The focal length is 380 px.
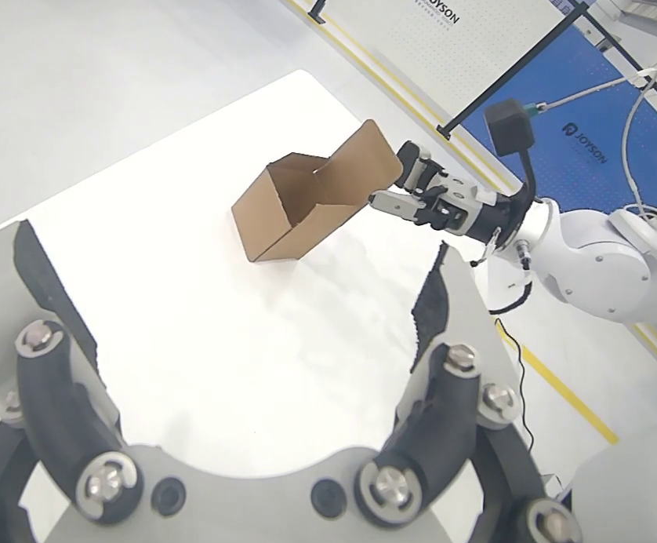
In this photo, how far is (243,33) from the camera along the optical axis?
204.1 cm

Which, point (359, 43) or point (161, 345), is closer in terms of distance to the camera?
point (161, 345)

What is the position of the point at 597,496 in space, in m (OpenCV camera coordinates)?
(0.371, 0.310, 0.593)

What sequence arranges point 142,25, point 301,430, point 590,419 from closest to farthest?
point 301,430
point 142,25
point 590,419

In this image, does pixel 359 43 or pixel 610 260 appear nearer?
pixel 610 260

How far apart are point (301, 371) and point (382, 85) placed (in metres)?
2.976

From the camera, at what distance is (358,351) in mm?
490

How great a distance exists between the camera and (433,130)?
3021mm

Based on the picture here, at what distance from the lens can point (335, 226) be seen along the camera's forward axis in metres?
0.449

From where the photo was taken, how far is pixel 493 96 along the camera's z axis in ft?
9.489

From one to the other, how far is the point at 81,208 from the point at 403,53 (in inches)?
124.43

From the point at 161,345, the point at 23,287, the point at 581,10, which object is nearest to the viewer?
the point at 23,287

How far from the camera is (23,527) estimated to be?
0.216 ft

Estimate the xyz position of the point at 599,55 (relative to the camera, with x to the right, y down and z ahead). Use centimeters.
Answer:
(176.0, -139.3, 254.2)

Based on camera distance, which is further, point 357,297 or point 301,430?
point 357,297

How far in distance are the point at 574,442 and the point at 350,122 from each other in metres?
1.982

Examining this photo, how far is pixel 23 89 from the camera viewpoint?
37.99 inches

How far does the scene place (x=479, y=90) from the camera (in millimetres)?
2900

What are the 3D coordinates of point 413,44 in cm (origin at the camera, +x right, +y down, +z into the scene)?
(66.1, -172.3, 283.3)

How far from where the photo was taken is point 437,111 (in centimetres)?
311.1

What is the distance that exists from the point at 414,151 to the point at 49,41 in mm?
1461

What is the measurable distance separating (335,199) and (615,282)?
28.6 cm

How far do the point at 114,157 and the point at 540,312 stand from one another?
2462mm
